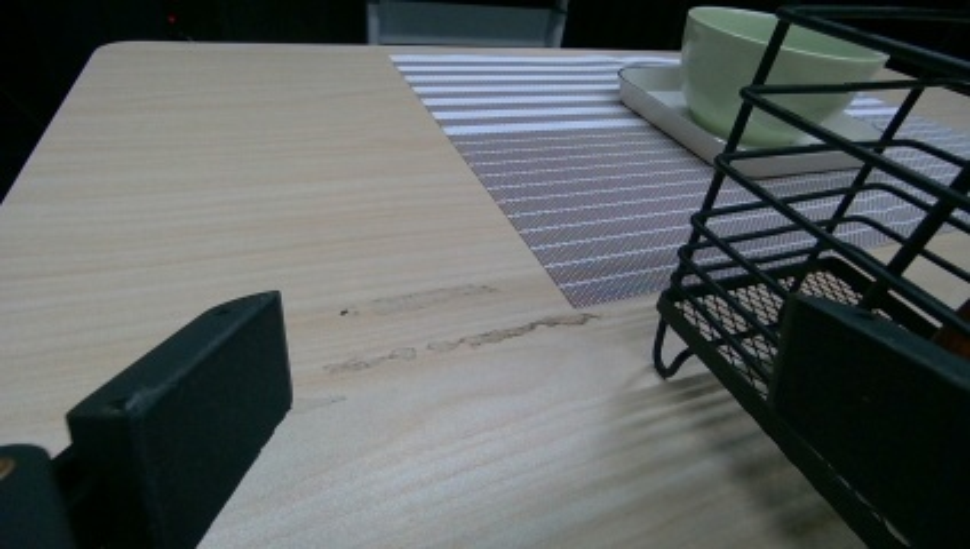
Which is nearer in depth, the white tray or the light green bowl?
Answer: The light green bowl
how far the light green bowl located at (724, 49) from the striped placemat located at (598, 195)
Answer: 127 millimeters
